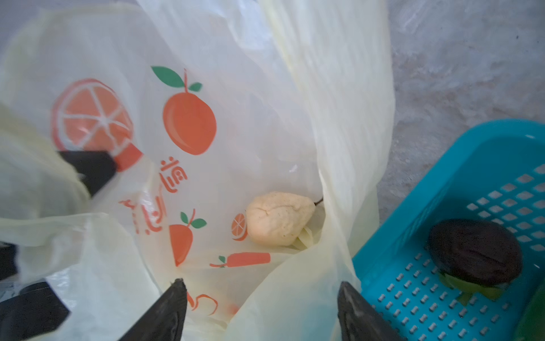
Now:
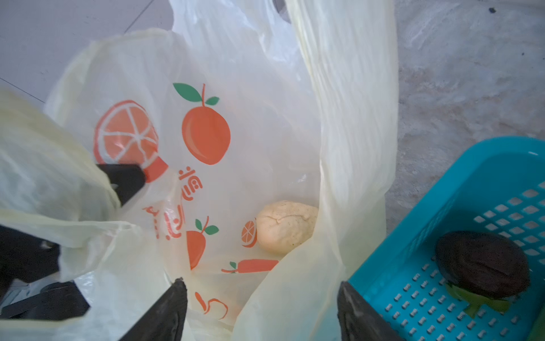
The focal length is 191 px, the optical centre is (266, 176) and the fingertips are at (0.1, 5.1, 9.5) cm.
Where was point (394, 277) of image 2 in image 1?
[387, 268]
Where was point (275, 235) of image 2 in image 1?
[265, 227]
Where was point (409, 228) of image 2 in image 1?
[403, 218]
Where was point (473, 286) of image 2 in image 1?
[466, 275]
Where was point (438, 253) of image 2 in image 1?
[431, 242]
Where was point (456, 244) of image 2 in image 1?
[450, 233]
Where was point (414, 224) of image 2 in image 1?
[407, 214]
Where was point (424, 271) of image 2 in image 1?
[417, 260]
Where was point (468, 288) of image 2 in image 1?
[461, 276]
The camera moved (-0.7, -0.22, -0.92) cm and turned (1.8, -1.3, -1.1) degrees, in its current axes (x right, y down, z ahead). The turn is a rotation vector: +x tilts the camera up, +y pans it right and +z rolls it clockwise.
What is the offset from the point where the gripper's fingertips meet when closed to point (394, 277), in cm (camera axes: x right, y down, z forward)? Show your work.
In image 1: (387, 268)
Lens distortion: small
With the camera's turn undone = (387, 268) rotated by (-1.8, 1.3, 1.1) degrees = (393, 279)
Parallax in y = 279 - 277 = 2 px, too small to triangulate
Depth ≈ 22.4 cm
Right of the camera ≈ 15.1 cm
Down from the camera ≈ 11.0 cm
From the fingertips = (right, down, depth) - fingertips = (15.1, 11.0, 22.4) - (0.1, 5.1, 9.5) = (15.0, 5.9, 12.9) cm
Is that point where the fingertips would close? no
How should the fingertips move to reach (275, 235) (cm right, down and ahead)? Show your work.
In image 1: (265, 227)
Lens distortion: small
With the camera's turn undone = (265, 227) rotated by (-1.8, 1.3, 1.1) degrees = (268, 234)
Parallax in x = 268 - 275 = -7 px, too small to triangulate
Depth ≈ 22.1 cm
Right of the camera ≈ 1.1 cm
Down from the camera ≈ 6.3 cm
From the fingertips = (right, down, depth) - fingertips = (1.1, 6.3, 22.1) - (0.1, 5.1, 9.5) = (1.0, 1.2, 12.6) cm
Is that point where the fingertips would close? no
